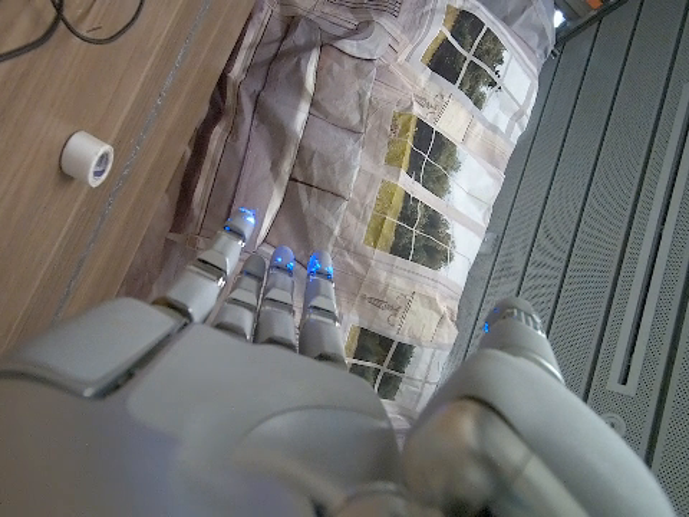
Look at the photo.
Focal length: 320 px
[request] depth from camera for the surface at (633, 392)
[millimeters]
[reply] 1192
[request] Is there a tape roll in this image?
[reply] Yes.
